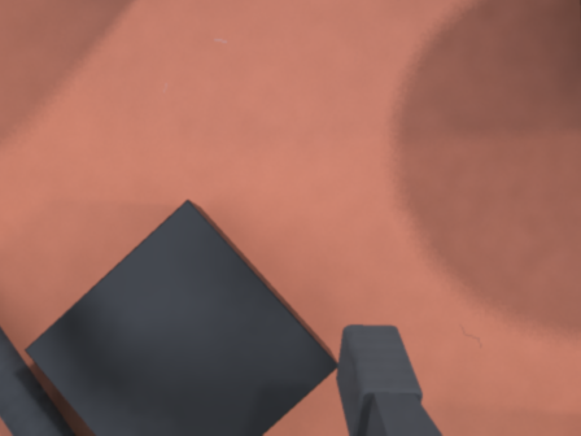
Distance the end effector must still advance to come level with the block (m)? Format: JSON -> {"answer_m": 0.023}
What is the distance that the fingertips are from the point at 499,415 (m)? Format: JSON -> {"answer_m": 0.099}
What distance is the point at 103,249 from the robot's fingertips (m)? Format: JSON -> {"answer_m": 0.065}
